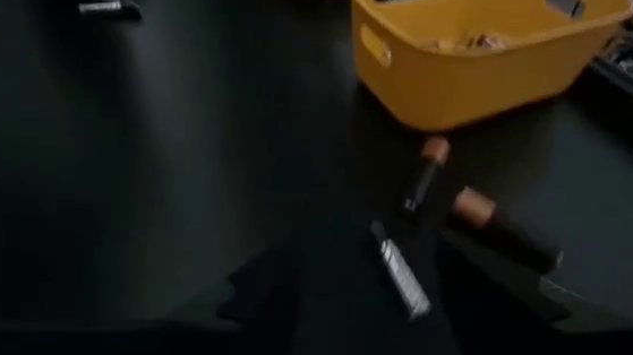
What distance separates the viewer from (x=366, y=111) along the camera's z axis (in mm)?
234

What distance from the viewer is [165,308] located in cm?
14.9

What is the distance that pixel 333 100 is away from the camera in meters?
0.242

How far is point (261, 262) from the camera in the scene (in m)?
0.083

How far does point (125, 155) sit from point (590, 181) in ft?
0.844

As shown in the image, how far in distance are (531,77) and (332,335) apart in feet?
0.574

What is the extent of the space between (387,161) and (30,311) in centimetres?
17.5

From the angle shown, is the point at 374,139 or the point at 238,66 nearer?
the point at 374,139

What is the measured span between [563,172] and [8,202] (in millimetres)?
289

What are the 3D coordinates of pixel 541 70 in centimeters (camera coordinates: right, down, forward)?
(12.6, -6.0, 20.1)

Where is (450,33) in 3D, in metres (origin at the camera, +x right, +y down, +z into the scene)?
(0.102, -0.111, 0.278)

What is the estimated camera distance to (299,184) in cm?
19.3

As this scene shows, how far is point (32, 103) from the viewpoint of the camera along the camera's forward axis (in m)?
0.236

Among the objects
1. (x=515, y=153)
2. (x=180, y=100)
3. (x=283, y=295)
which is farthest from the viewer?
(x=180, y=100)

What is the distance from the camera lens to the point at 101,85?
250 millimetres

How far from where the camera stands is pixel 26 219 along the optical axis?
0.582 ft

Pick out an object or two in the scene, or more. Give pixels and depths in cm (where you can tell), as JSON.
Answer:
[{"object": "dark worktop", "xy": [136, 146], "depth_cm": 21.1}, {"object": "silver battery", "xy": [401, 275], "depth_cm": 15.1}, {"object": "yellow bin", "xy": [498, 44]}]

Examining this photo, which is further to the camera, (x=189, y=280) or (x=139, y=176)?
(x=139, y=176)
